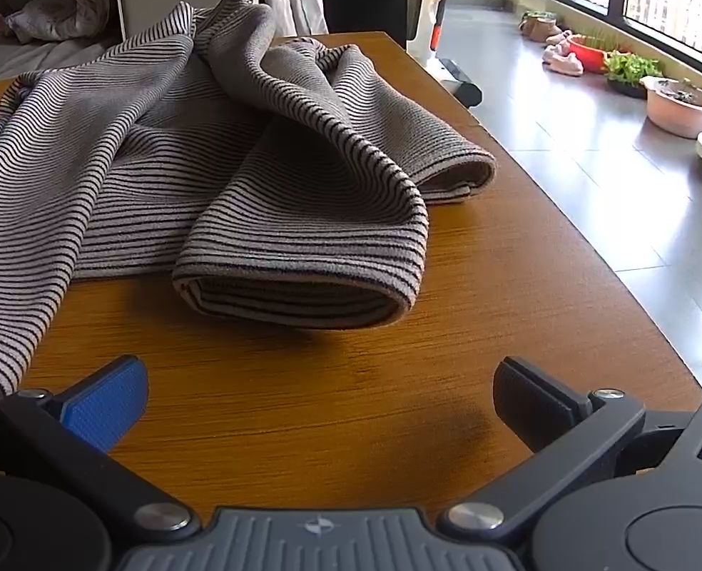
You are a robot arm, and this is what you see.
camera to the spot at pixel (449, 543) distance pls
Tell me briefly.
It's 5.5cm away.
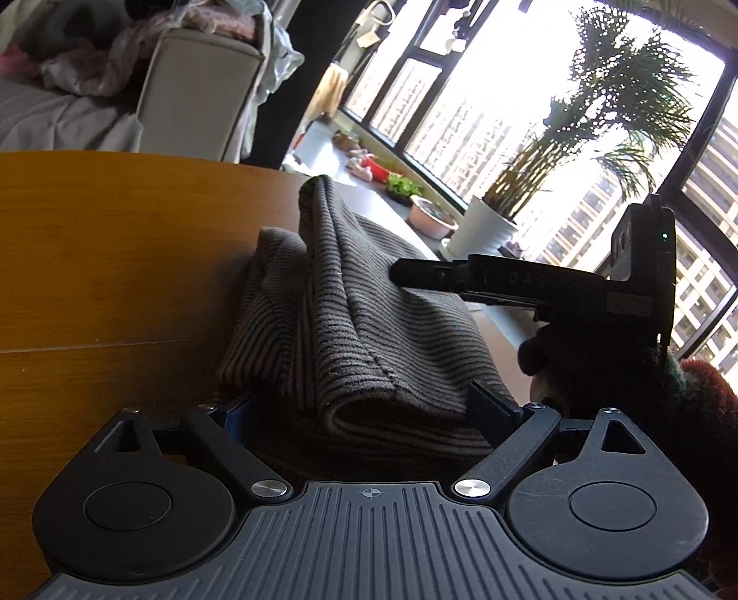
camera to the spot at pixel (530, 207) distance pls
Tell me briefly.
It's 191.3cm away.
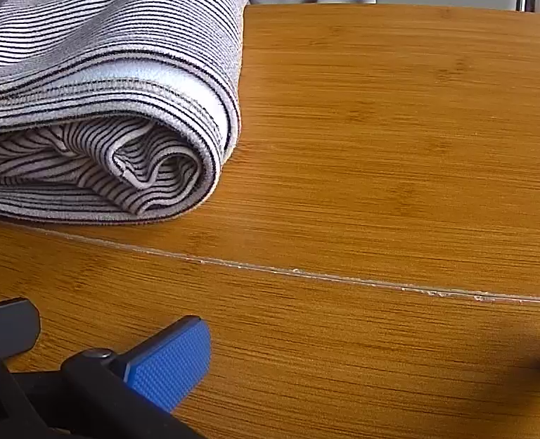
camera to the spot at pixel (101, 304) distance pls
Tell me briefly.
It's 19.0cm away.
